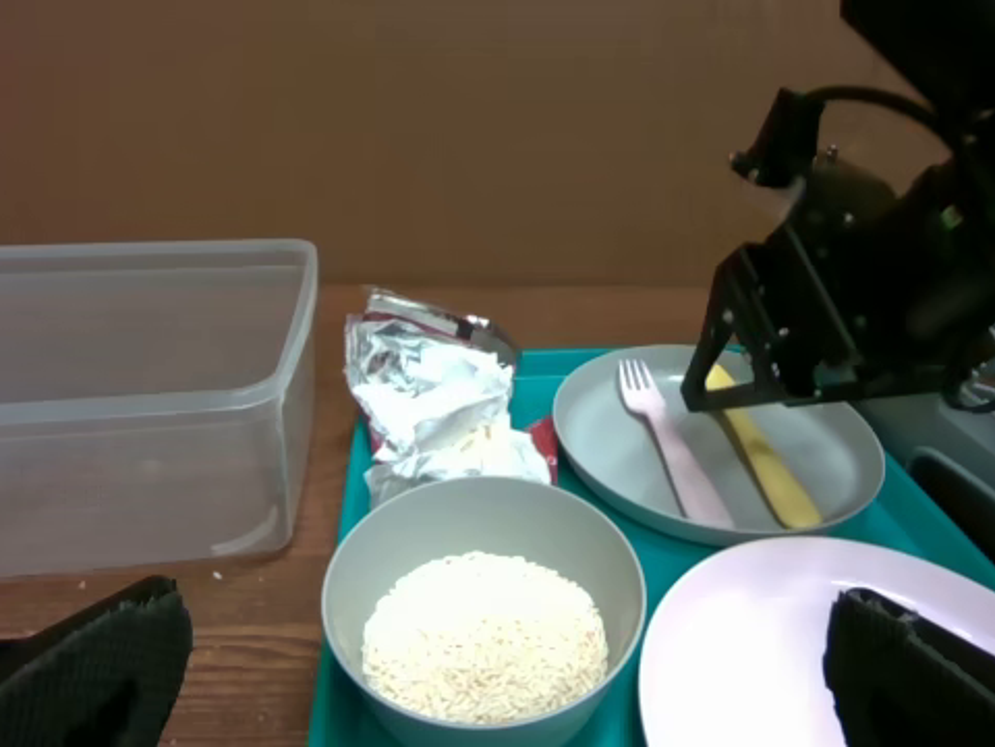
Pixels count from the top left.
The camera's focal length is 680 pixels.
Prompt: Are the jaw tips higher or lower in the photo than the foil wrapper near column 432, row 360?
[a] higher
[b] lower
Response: b

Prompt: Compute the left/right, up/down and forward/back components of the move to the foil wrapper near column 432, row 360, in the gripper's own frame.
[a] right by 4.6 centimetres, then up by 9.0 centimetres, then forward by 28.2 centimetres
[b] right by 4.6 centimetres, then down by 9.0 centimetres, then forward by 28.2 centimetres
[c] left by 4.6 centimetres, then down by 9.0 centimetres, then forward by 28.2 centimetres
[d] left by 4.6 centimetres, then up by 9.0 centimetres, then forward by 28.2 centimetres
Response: c

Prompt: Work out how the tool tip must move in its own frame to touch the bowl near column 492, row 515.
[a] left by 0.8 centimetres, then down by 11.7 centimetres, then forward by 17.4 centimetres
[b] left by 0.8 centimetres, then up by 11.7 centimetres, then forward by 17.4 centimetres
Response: a

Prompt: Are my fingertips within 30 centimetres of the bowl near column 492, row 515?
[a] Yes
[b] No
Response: a

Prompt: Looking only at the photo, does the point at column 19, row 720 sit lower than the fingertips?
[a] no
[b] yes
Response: b

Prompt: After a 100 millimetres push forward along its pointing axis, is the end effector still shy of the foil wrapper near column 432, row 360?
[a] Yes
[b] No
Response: a

